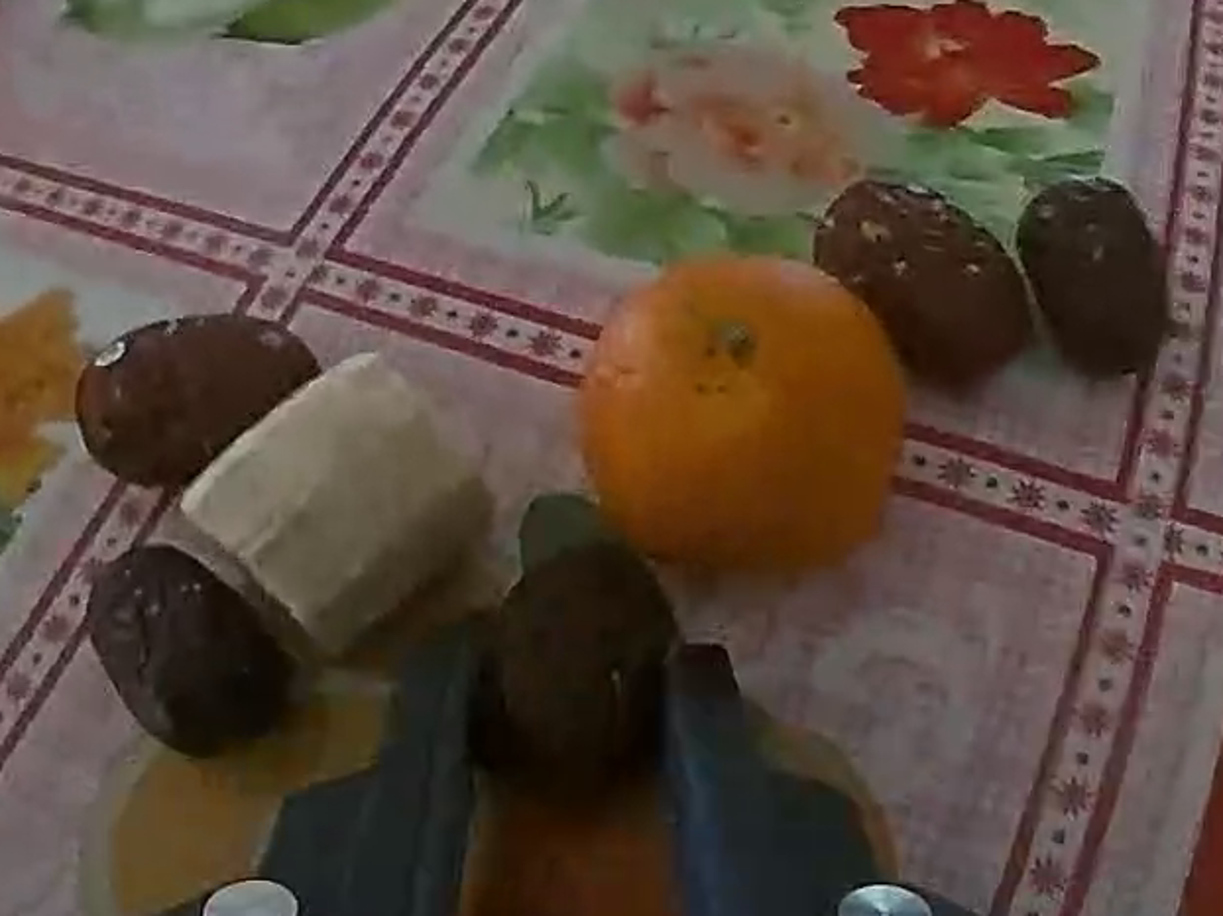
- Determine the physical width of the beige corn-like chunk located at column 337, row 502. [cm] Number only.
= 2.7
